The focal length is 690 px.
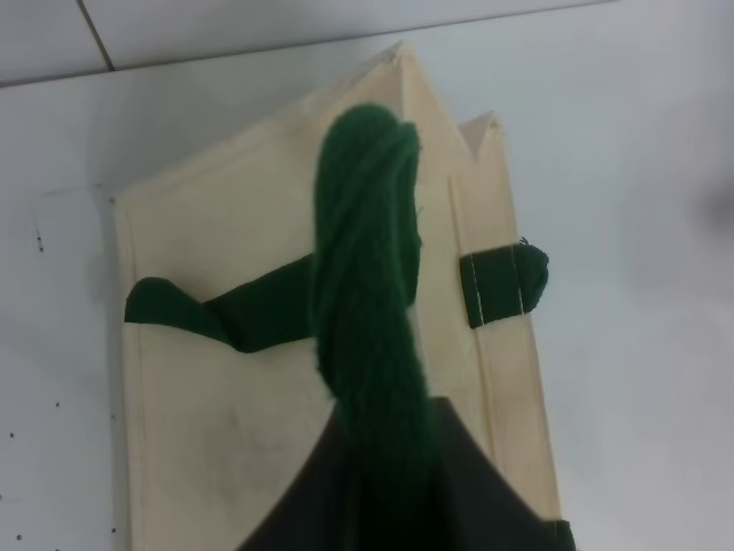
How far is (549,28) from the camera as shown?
0.480m

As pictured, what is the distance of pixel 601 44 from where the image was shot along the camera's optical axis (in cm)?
48.2

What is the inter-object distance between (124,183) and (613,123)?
32.2 cm

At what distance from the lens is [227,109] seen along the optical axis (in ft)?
1.494

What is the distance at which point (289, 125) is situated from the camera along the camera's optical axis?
42.4 centimetres

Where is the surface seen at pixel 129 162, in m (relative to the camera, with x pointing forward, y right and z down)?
(0.441, -0.154, -0.074)

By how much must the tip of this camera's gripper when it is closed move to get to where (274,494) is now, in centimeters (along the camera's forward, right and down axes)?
(26.6, -5.8, 8.9)

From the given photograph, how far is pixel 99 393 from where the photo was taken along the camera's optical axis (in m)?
0.413

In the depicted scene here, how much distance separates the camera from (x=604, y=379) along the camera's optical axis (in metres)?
0.439

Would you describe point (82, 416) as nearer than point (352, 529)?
No

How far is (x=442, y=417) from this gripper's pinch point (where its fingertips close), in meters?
0.018

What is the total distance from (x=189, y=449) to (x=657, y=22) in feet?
1.374

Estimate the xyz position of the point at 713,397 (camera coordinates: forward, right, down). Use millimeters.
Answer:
(441, 214, 74)

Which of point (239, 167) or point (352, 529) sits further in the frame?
point (239, 167)

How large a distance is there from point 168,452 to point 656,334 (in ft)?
1.014

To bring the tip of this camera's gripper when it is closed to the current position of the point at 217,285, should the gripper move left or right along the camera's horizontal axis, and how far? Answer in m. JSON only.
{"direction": "left", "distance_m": 0.095}

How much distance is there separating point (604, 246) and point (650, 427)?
117 millimetres

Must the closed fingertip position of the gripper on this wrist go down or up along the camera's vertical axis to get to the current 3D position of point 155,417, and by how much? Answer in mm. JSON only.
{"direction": "down", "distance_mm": 50}

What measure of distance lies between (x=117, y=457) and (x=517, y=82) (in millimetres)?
347

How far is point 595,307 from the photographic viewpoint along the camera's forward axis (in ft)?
1.467

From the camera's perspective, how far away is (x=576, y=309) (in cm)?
44.5

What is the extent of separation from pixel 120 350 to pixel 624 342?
0.311 metres

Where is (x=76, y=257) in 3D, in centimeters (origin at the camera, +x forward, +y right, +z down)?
(42.7, -18.1, -1.4)

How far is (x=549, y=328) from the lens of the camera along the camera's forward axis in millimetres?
441
